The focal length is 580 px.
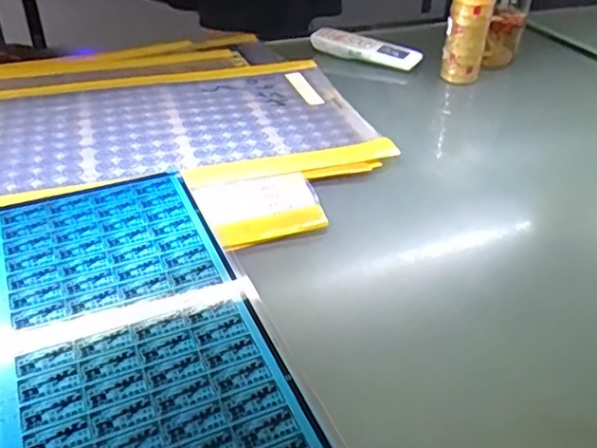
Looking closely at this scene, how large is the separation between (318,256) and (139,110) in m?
0.35

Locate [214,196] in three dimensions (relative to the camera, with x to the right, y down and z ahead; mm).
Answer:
(-78, -26, 538)

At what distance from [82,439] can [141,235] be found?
188mm

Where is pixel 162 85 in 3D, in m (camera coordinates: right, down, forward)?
(-0.173, -0.175, 0.738)

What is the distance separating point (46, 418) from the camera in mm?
350

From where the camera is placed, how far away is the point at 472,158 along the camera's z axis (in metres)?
0.82

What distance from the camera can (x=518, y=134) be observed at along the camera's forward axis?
0.80 metres

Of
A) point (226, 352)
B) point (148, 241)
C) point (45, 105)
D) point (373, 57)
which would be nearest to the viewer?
point (226, 352)

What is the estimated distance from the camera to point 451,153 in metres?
0.83

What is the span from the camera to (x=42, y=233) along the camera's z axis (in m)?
0.48

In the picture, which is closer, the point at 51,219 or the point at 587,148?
the point at 51,219

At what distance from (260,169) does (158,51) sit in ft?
1.04

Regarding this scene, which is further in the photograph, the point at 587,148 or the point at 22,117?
the point at 587,148

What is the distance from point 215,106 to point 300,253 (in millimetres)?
280

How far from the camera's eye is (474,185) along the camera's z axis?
2.734ft

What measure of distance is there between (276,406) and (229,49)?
604 mm

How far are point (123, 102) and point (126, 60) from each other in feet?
0.39

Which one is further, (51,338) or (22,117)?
(51,338)

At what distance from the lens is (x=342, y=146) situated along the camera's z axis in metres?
0.61

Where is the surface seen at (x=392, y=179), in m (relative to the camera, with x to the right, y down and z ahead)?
(0.137, -0.064, 0.845)

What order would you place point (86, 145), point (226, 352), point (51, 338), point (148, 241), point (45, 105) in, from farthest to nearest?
1. point (51, 338)
2. point (45, 105)
3. point (86, 145)
4. point (148, 241)
5. point (226, 352)

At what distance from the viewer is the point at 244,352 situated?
15.58 inches

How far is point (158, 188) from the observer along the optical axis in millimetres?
539
